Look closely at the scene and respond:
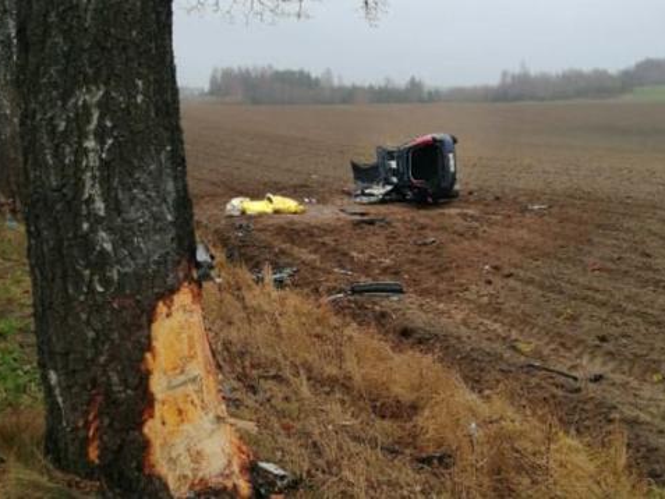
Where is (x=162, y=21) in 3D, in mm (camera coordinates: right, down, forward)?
(-744, -997, 4219)

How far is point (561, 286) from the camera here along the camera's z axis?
39.5 ft

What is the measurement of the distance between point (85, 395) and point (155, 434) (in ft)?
1.17

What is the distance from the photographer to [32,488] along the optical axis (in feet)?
14.1

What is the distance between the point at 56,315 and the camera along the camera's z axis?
4.31 meters

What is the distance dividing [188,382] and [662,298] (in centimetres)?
809

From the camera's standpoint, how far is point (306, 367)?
8.09 metres

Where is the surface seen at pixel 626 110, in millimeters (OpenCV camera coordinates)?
(19053, -8985, 62310)

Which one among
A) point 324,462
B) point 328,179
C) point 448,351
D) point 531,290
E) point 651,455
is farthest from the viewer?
point 328,179

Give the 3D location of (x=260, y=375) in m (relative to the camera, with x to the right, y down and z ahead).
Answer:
(-0.58, 1.01, 7.73)

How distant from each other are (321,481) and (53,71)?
8.26ft

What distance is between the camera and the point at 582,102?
246 ft

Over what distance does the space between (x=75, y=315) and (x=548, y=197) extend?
54.8ft

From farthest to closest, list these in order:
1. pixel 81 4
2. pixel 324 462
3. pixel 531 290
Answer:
pixel 531 290 → pixel 324 462 → pixel 81 4

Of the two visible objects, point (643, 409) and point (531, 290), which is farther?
point (531, 290)

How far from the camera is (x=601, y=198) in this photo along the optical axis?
64.1 feet

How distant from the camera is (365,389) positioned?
7.54 m

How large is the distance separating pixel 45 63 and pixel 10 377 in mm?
3145

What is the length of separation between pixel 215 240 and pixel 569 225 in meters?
5.93

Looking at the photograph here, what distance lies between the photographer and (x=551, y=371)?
8935mm

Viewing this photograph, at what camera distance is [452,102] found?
79.1 meters

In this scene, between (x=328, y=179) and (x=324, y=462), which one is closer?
(x=324, y=462)

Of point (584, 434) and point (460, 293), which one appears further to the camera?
point (460, 293)
